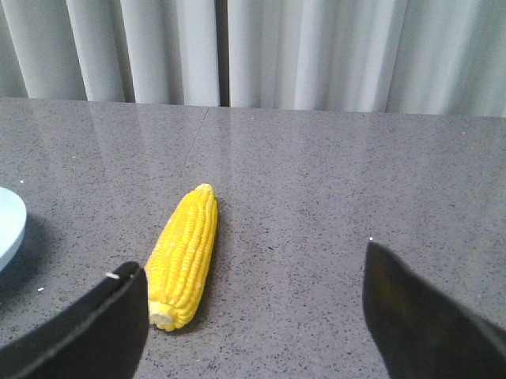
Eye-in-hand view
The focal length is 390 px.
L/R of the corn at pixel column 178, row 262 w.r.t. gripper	left
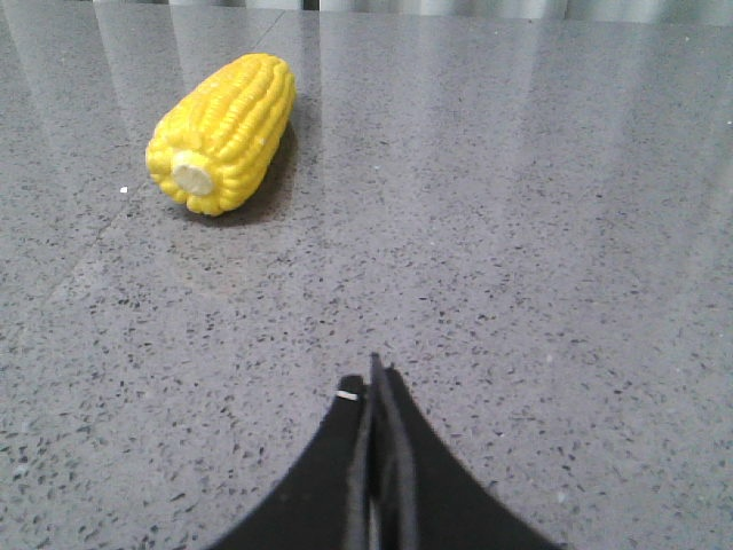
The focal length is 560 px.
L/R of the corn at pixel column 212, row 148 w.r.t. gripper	left
